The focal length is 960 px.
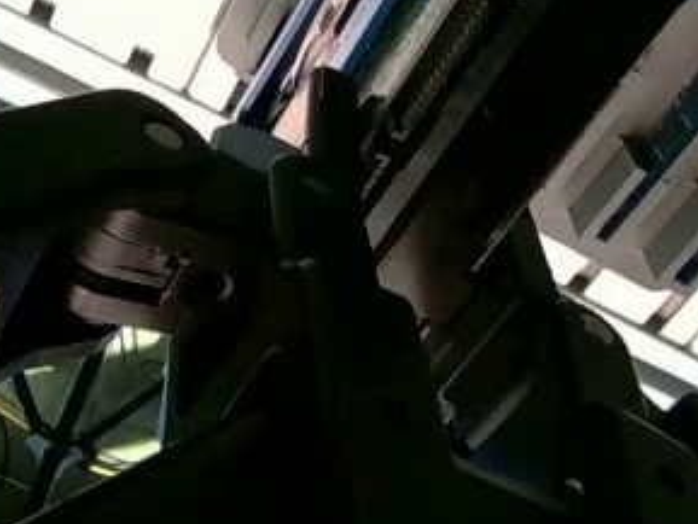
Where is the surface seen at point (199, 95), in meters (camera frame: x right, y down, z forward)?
(-0.057, -0.063, 0.361)

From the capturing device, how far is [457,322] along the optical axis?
0.14m

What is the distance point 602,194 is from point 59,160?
28.3 centimetres

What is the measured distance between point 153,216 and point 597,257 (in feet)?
1.00

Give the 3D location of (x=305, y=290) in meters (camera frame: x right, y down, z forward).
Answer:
(-0.004, 0.003, 0.097)

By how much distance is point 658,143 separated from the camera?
13.68 inches

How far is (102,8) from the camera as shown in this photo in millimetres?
345

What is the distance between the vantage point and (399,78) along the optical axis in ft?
0.46

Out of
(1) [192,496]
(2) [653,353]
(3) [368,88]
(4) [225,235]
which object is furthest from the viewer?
(2) [653,353]

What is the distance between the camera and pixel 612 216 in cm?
35.0

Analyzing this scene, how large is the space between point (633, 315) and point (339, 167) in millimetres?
311

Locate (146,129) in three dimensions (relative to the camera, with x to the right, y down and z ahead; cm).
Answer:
(-2.4, -1.6, 11.1)

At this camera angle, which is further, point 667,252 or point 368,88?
point 667,252

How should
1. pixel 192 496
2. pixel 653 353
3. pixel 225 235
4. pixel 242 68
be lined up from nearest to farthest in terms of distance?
pixel 192 496, pixel 225 235, pixel 242 68, pixel 653 353

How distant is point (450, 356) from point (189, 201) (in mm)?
48

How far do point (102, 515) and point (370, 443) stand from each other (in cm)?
2.3

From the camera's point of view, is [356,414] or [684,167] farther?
[684,167]

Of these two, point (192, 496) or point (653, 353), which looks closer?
point (192, 496)

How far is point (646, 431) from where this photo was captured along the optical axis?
0.10 metres

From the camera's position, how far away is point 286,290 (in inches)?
3.95

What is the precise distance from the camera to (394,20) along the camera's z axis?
162 millimetres

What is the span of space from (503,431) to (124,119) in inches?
2.37

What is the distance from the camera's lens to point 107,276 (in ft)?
0.35
